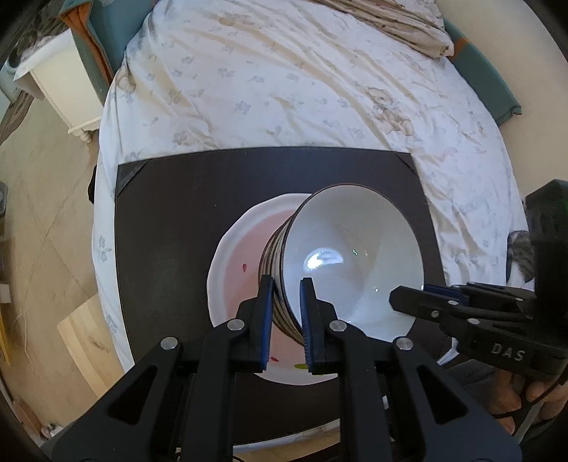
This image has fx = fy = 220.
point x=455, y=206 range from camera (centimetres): 34.0
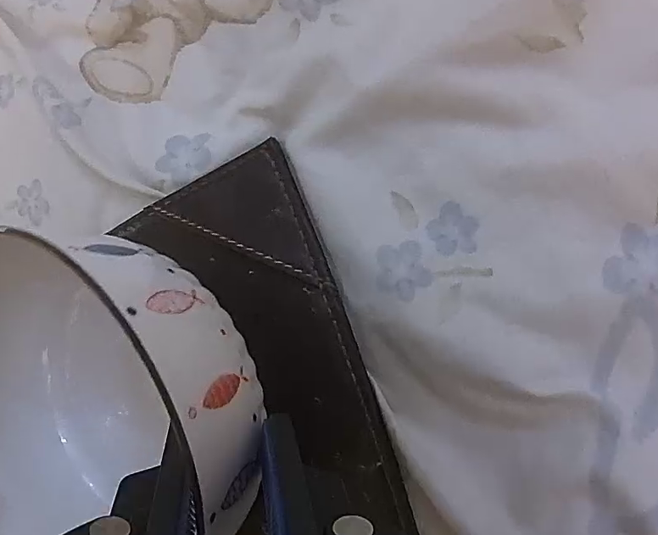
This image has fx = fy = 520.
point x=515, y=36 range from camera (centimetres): 12.4
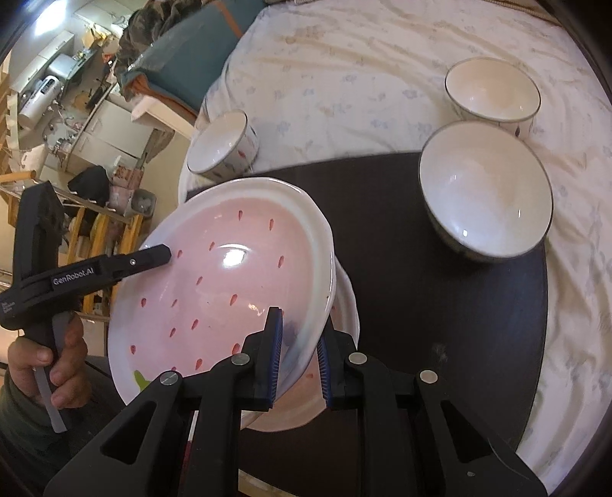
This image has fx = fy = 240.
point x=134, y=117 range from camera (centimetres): 65.4
